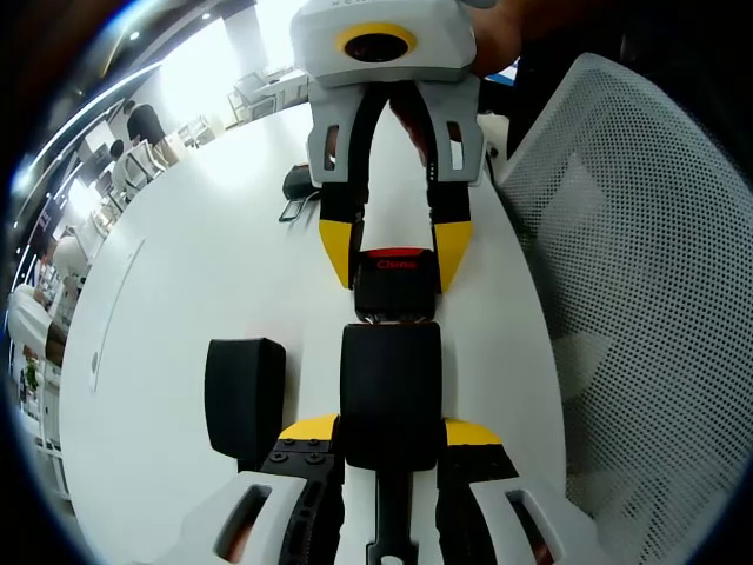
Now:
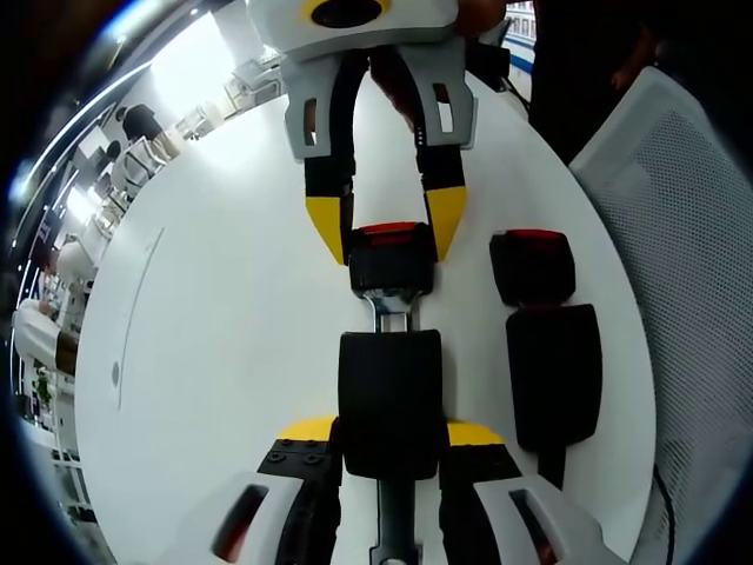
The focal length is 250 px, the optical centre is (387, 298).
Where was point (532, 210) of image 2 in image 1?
hidden
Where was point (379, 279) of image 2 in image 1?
moved
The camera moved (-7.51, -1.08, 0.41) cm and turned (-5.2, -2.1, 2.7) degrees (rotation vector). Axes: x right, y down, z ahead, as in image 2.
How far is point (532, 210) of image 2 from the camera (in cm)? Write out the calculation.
In image 1: hidden, so can't triangulate
Depth by eye: about 18.4 cm
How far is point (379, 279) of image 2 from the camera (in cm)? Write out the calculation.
In image 1: it moved, so can't triangulate
Depth by eye: about 14.9 cm
